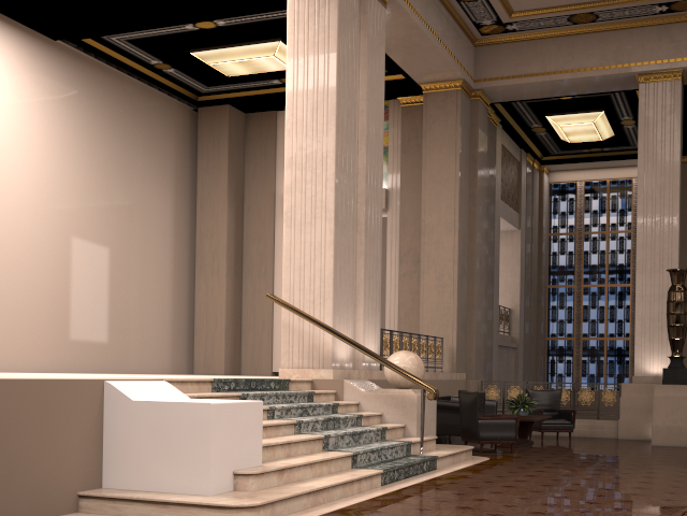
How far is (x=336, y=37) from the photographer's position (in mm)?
12107

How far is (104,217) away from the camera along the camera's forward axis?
55.2ft

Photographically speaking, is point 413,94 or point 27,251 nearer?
point 27,251

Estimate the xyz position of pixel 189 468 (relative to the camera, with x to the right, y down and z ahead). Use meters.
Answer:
(-1.11, 1.51, 6.69)

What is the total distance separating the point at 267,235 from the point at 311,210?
24.7ft

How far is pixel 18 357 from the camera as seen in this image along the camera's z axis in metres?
14.6

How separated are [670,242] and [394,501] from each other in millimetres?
10543

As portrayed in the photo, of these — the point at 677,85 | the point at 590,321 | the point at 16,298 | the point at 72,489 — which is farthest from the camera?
the point at 590,321

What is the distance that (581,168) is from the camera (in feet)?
80.2

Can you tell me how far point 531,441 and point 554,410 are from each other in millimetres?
1419

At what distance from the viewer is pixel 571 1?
53.9 feet

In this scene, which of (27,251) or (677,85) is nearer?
(27,251)

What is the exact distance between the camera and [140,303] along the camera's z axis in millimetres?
17670

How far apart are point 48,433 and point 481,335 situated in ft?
40.9

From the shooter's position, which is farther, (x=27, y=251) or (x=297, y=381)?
(x=27, y=251)

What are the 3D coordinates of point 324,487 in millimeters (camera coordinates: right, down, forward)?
(-148, 1808, 7334)

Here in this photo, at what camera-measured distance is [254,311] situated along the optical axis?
63.4ft

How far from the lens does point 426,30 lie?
50.0 feet

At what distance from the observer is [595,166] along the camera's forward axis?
79.3 feet

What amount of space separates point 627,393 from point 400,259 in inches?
193

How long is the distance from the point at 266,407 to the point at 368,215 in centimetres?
450

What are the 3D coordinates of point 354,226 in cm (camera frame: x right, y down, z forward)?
(15, -40, 1247)

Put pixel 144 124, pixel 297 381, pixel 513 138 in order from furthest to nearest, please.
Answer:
pixel 513 138 > pixel 144 124 > pixel 297 381
